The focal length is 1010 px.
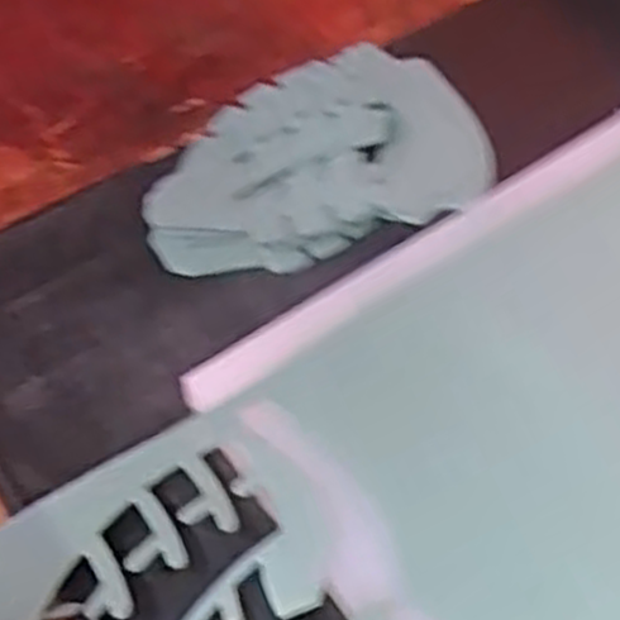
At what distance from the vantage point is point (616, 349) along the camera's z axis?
621mm

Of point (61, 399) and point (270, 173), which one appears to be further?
point (270, 173)

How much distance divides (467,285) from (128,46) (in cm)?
29.1

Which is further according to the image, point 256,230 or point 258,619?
point 256,230

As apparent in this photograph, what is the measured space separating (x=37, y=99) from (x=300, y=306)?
26.9 centimetres

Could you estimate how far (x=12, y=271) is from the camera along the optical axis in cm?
61.0

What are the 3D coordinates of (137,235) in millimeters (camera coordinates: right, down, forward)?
(-104, -45, 615)

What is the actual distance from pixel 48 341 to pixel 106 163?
0.466 feet

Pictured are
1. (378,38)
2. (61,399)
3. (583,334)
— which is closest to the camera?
(61,399)

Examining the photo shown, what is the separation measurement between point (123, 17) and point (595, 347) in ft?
1.34

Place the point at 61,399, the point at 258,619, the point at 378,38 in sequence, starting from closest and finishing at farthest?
the point at 258,619, the point at 61,399, the point at 378,38

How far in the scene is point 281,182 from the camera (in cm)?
61.8

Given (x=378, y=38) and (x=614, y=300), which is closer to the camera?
(x=614, y=300)

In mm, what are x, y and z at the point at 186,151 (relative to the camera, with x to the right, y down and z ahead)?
(-78, -101, 639)

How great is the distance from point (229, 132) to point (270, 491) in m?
0.24

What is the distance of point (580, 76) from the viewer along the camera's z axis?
0.78 meters

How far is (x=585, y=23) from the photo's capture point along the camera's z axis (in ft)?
2.52

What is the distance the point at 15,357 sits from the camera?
567mm

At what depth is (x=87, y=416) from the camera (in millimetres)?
563

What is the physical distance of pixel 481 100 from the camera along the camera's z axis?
770 millimetres

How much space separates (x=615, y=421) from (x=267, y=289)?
23.6 centimetres

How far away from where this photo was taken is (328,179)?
24.31 inches

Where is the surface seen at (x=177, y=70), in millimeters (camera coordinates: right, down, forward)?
(-92, -167, 703)
